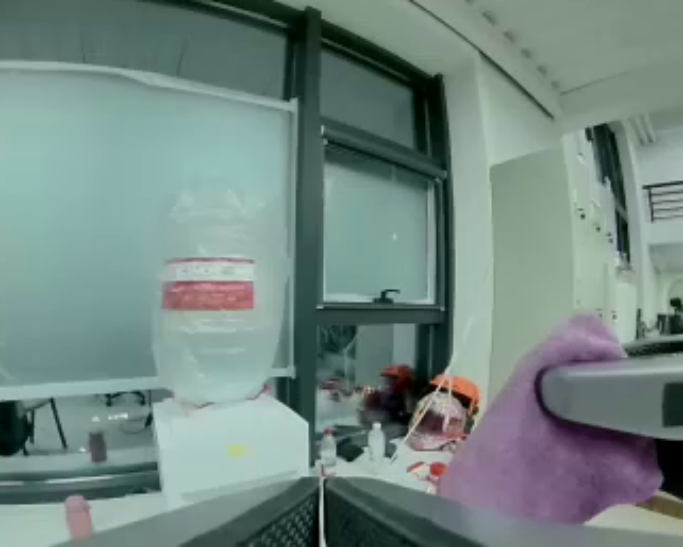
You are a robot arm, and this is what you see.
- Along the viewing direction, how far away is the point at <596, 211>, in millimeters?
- around 1508 millimeters
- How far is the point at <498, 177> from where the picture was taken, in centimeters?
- around 158.8 centimeters
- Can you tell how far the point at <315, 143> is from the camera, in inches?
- around 54.3 inches
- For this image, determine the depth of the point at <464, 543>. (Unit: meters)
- around 0.056 meters
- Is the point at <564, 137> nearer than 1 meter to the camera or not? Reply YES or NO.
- NO
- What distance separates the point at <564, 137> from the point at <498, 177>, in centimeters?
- around 131.3 centimeters
